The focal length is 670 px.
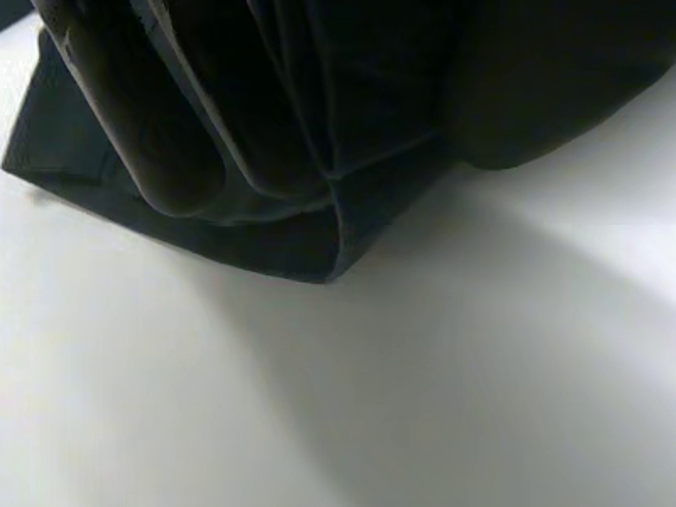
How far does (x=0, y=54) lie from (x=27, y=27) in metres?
0.017

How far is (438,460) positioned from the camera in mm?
165

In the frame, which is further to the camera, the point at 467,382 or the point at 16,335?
the point at 16,335

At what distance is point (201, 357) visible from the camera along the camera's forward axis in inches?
7.74

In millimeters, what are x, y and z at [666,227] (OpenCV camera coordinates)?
(85, -7, 168)

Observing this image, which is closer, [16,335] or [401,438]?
[401,438]

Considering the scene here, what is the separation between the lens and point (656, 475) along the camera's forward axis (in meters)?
0.150

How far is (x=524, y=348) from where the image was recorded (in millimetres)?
168

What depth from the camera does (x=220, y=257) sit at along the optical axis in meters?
0.205

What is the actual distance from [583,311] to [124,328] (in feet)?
0.449

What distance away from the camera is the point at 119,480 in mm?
190

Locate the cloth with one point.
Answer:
(355, 179)

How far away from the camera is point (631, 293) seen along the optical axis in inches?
6.48

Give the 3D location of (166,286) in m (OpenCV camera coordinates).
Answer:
(-0.054, 0.010, 0.214)

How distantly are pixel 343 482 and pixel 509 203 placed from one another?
0.086 metres

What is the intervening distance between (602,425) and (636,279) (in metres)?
0.037

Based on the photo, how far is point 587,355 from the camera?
0.534 feet

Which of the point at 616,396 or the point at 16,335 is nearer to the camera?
the point at 616,396
